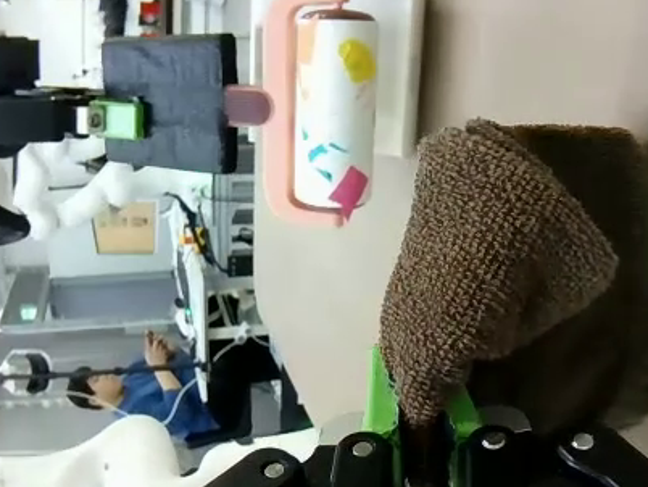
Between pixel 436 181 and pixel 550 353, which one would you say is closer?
pixel 436 181

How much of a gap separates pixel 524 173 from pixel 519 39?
17.7 cm

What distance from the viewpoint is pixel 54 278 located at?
5.17m

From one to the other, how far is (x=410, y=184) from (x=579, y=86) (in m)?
0.16

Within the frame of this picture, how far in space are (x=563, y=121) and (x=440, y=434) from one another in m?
0.17

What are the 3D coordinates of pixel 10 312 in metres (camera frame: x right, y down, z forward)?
(-2.865, 0.663, 4.860)

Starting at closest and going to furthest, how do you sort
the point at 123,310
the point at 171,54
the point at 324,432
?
1. the point at 171,54
2. the point at 324,432
3. the point at 123,310

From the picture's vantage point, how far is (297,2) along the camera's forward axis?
0.917ft

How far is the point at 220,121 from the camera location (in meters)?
0.32

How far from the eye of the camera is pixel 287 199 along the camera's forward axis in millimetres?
322

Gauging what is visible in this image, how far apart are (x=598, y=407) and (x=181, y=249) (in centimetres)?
247.3

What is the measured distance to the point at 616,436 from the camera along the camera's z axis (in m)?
0.09

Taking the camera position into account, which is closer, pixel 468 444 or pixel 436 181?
pixel 468 444

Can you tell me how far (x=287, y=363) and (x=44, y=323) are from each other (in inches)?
191.24

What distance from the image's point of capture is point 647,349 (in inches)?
6.85

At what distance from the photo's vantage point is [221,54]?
0.30m

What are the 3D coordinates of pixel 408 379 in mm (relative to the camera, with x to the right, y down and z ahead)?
(17, 27, 115)

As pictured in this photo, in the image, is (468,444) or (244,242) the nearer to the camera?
(468,444)

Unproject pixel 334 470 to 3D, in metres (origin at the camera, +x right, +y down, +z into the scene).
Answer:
(0.002, 0.040, 0.099)

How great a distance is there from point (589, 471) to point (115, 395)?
2.56 metres

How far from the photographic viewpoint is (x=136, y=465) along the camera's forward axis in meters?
0.72

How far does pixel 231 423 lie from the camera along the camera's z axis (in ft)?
8.19

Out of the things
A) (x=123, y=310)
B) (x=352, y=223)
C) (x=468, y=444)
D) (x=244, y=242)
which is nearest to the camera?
(x=468, y=444)
